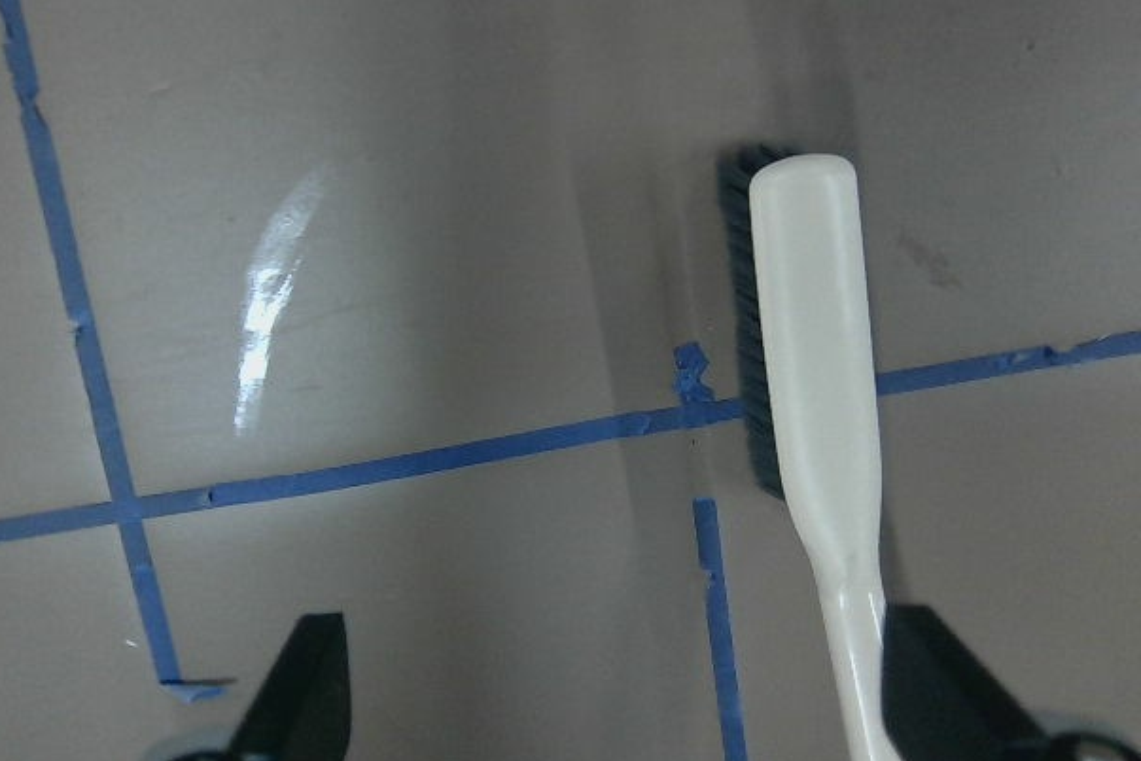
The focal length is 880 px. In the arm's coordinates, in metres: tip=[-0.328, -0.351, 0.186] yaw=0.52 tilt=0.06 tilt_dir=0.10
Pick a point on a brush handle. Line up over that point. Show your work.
Brush handle: pixel (807, 231)
Going straight down, the gripper lands at: (549, 390)
Error right in the picture ≈ 0.088 m
Error up in the picture ≈ 0.066 m
Picture right, in the arm's axes = (cos(yaw), sin(yaw)) = (cos(0.52), sin(0.52)) = (0.868, 0.497)
Picture up, in the arm's axes = (-sin(yaw), cos(yaw)) = (-0.497, 0.868)
Move = error right * picture right + error up * picture up = 0.088 * (0.868, 0.497) + 0.066 * (-0.497, 0.868) = (0.044, 0.101) m
New position = tip + move = (-0.328, -0.351) + (0.044, 0.101) = (-0.284, -0.250) m
Length of the move = sqrt(0.044^2 + 0.101^2) = 0.110 m
Lined up to begin with (within 0.02 m)? 0.110 >= 0.02, so no
